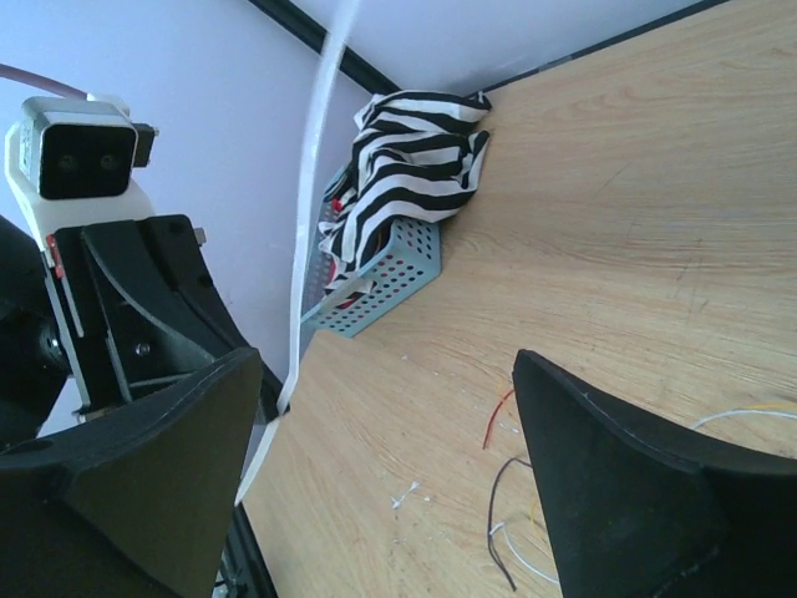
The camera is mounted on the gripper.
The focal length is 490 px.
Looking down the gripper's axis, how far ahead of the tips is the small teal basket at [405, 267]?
31.1 cm
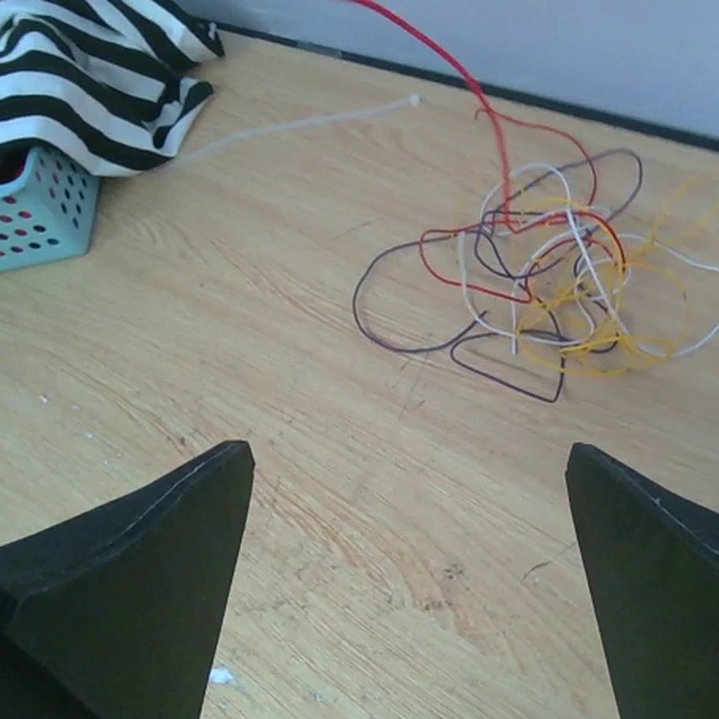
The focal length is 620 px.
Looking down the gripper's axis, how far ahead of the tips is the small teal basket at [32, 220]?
29.2 cm
